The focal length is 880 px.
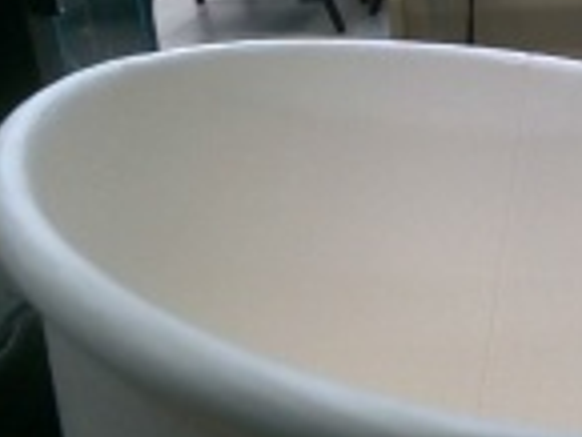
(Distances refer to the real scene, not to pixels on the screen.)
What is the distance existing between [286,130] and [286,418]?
0.213ft

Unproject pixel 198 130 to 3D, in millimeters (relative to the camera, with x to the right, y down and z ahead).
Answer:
(-10, -10, 98)

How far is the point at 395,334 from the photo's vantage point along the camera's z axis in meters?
0.119

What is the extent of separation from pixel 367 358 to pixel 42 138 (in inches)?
2.32

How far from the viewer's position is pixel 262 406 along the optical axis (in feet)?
0.151

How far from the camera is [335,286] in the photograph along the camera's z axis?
0.115 m

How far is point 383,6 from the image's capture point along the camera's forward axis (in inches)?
142.08

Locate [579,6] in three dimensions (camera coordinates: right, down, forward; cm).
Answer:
(50.0, -36.8, 144.1)

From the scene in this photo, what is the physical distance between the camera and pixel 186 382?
0.048m

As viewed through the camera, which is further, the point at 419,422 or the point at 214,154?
the point at 214,154

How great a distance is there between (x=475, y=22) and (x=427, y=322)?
4.728 ft

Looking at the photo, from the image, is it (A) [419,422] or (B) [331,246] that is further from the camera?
(B) [331,246]

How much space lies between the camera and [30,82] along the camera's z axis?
1.557 metres

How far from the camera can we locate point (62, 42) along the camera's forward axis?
5.559ft

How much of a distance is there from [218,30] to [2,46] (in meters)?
1.946

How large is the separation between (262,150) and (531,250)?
40 millimetres

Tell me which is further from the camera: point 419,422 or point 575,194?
point 575,194

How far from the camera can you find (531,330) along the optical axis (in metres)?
0.118

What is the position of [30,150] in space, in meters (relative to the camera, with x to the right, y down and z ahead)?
(-0.020, -0.005, 0.071)

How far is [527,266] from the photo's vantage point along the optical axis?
0.117 m

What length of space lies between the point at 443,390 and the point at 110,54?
187.2cm
